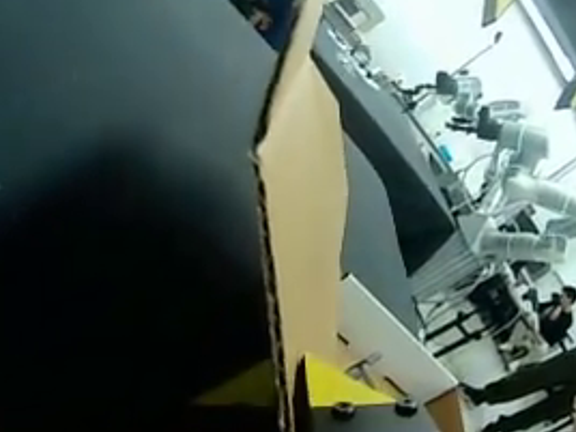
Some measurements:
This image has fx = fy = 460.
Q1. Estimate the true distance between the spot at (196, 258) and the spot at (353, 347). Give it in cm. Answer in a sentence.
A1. Between the spot at (196, 258) and the spot at (353, 347), the distance is 14.3cm.

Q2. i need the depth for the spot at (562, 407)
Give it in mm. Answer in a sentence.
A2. Relative to the camera, the spot at (562, 407) sits at a depth of 2512mm.

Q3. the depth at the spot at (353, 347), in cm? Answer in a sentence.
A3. In camera coordinates, the spot at (353, 347) has a depth of 31.8cm.

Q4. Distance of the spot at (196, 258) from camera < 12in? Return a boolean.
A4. True

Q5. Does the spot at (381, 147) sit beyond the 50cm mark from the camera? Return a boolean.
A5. True

